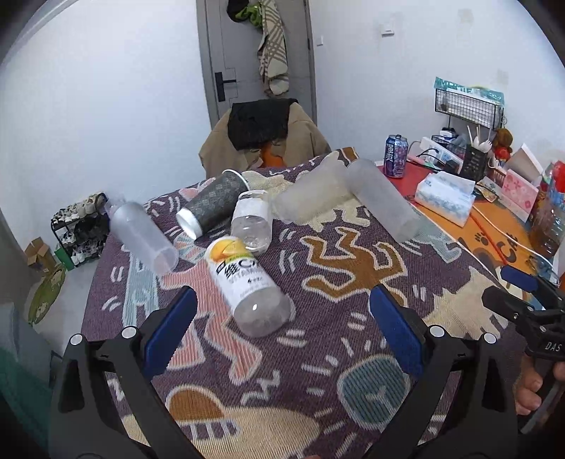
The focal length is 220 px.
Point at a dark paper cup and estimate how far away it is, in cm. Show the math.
Location: (214, 203)
Edges: (201, 190), (226, 218)
Size in pixels = √((226 − 201)² + (218 − 190)²) = 38 px
Physical size ≈ 7.1 cm
Distance = focal length × physical size / size in pixels = 220 × 7.1 / 38 = 41.1 cm
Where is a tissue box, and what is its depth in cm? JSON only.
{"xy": [446, 193], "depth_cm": 37.2}
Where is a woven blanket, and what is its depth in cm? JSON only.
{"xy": [320, 386], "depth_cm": 17.9}
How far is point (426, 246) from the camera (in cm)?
32.3
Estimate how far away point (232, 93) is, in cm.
139.5
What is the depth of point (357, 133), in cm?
134.7
